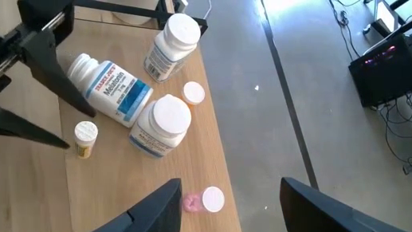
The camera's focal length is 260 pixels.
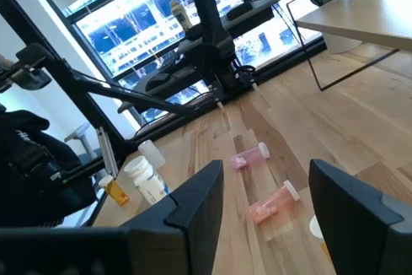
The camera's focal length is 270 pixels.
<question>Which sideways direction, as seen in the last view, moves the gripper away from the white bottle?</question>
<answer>right</answer>
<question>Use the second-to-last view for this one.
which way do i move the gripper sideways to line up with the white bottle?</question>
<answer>left</answer>
